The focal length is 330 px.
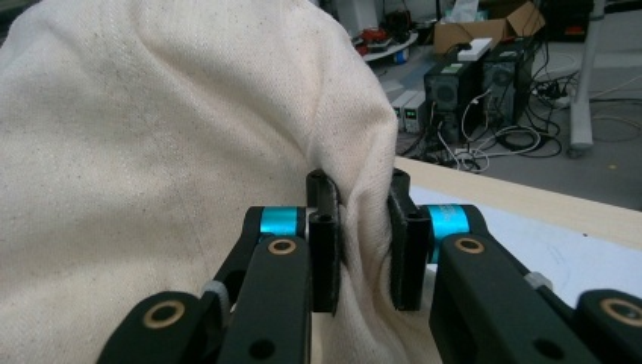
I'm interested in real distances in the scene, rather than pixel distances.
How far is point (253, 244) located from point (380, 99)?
62mm

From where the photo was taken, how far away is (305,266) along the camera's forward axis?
0.065 metres

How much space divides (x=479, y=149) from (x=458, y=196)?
1.263 metres

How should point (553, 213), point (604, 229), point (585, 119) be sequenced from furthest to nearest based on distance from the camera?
1. point (585, 119)
2. point (553, 213)
3. point (604, 229)

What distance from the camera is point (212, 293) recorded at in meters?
0.063

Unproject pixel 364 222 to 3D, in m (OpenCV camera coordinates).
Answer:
(0.012, 0.011, 0.090)

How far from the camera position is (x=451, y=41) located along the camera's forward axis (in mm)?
2376

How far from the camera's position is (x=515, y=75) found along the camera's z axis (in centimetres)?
146.8

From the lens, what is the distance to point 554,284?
28.1 cm

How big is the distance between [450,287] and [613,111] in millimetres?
2005

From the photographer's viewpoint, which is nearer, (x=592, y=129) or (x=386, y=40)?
(x=592, y=129)

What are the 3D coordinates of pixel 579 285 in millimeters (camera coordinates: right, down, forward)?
(217, 88, 275)

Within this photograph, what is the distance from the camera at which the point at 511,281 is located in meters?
0.060

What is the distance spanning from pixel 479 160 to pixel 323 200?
155.4 centimetres

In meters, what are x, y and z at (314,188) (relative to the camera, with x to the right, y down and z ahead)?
(-0.002, 0.002, 0.099)

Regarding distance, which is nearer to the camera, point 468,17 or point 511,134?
point 511,134

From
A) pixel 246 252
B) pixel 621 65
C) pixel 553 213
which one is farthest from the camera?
pixel 621 65

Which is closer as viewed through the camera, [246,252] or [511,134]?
[246,252]

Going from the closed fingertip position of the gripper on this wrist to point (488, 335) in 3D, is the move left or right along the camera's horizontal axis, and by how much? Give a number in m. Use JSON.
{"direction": "right", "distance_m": 0.018}

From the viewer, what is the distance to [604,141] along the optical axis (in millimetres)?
1366

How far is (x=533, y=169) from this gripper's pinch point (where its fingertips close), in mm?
1505

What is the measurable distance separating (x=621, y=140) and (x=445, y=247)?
1770 mm

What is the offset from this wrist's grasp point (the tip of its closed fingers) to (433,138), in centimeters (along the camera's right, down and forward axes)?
(55.2, -21.9, 152.6)

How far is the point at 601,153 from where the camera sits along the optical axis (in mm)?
1312

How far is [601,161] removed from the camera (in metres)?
1.282

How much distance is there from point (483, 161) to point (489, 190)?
116.9 centimetres

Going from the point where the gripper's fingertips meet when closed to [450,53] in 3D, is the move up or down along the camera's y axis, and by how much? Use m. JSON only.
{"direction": "up", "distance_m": 0.637}
